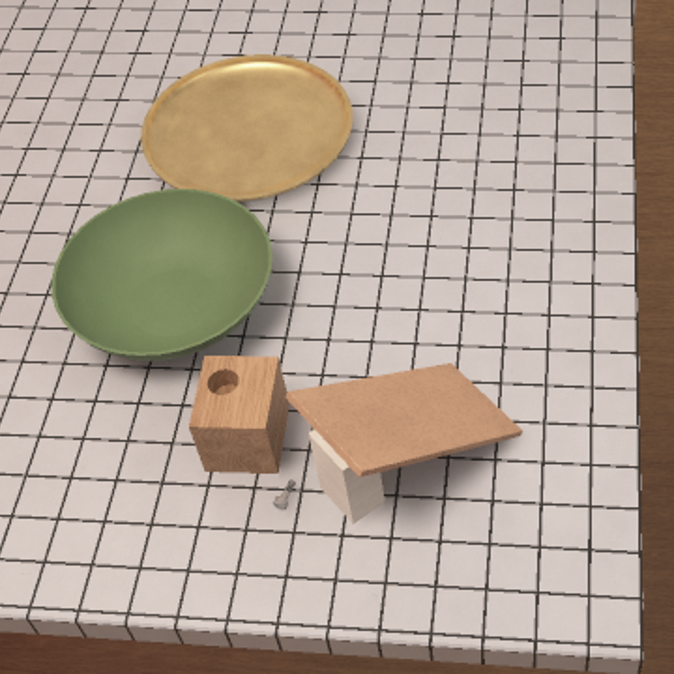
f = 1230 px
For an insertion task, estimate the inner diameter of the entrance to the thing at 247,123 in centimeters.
Around 20.2 cm.
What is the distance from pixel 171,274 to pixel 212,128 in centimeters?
Around 19.6 cm.
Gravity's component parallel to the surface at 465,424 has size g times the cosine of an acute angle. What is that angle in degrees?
Around 57 degrees.
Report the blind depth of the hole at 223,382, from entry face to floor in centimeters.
Around 2.1 cm.
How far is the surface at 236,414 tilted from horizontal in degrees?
Around 0 degrees.
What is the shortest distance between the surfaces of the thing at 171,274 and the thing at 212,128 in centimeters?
Around 3.6 cm.
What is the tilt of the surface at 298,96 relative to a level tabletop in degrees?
Around 0 degrees.
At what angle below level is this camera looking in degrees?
Around 51 degrees.
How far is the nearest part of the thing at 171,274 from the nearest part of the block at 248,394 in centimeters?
Around 2.5 cm.
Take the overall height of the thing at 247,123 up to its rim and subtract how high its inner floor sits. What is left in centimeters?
Around 1.2 cm.
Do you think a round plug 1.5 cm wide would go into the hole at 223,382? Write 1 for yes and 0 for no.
1
